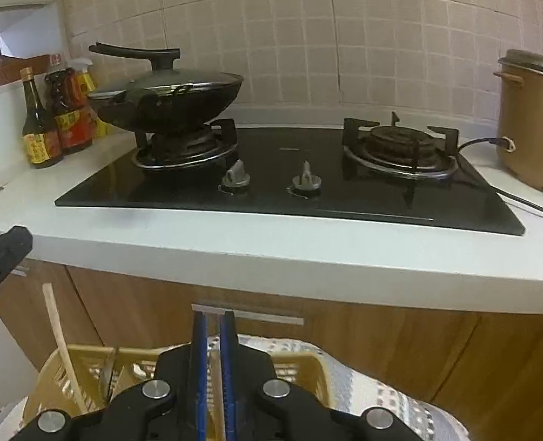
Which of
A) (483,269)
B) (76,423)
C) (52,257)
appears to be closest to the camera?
(76,423)

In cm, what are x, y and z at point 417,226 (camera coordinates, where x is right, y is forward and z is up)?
(17.9, 37.7, -0.5)

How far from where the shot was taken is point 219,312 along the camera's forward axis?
40.3cm

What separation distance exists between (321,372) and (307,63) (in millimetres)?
768

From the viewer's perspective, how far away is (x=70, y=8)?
29.65 inches

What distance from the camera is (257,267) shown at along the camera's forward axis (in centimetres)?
34.6

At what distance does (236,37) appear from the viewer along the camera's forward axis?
2.511ft

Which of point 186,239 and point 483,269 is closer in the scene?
point 483,269

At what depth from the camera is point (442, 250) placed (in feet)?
1.092

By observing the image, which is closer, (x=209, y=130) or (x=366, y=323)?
(x=366, y=323)

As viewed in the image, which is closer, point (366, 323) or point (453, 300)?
point (453, 300)

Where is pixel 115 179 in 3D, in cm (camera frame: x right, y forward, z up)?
(-27.6, 54.6, 7.7)

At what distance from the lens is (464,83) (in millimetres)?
705

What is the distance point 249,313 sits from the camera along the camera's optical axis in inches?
15.54

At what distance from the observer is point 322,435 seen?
64mm

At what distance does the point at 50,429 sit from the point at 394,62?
0.886 meters

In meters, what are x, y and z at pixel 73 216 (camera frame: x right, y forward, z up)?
(-0.300, 0.444, 0.011)

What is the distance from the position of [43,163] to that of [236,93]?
537 millimetres

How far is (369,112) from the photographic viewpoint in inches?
31.59

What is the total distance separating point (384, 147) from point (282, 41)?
0.415 metres

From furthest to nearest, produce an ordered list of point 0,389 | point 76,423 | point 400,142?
point 0,389, point 400,142, point 76,423

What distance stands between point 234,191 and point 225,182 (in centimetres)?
1.8

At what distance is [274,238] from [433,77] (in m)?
0.668
